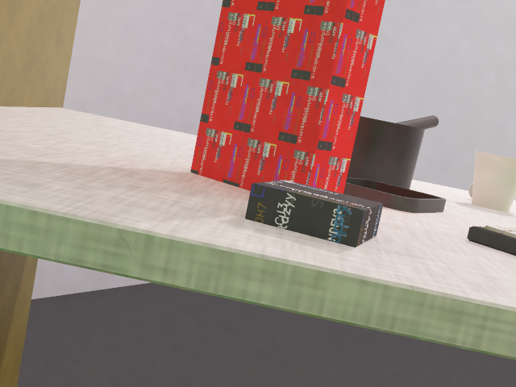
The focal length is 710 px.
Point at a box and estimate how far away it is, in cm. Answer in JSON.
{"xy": [314, 212], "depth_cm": 49.9}
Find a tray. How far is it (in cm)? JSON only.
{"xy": [393, 199], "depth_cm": 77.8}
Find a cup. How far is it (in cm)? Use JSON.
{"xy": [494, 181], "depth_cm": 103.3}
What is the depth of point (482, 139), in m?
3.886
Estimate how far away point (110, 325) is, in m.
2.999
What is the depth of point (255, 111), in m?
0.684
